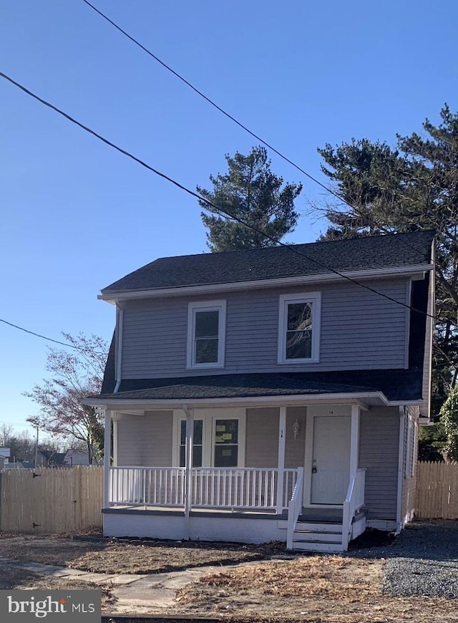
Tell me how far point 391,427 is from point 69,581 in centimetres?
785

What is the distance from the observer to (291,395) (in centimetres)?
1426

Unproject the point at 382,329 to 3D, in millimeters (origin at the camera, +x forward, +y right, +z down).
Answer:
(15922, 3301, 377)

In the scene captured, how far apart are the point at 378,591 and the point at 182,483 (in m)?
8.06

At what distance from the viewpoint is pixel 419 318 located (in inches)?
643

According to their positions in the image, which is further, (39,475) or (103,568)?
(39,475)

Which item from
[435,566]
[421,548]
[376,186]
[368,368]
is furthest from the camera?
[376,186]

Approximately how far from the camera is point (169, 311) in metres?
18.3

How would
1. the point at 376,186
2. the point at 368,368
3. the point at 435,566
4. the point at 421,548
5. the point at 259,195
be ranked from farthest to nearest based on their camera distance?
1. the point at 259,195
2. the point at 376,186
3. the point at 368,368
4. the point at 421,548
5. the point at 435,566

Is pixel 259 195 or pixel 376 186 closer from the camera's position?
pixel 376 186

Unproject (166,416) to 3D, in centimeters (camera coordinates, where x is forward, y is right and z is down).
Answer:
(1784, -151, 253)

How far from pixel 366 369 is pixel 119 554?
21.1ft

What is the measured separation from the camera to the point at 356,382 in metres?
15.6

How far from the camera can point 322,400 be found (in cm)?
1431

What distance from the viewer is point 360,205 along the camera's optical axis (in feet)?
112

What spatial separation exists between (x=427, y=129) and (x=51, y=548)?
2670 cm

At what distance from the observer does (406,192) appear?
32.0m

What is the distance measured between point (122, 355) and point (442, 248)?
17.8 m

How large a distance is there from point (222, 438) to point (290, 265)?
174 inches

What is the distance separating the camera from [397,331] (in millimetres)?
15750

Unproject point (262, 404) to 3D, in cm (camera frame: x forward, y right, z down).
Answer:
(1470, 67, 184)

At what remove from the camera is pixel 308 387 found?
1460cm
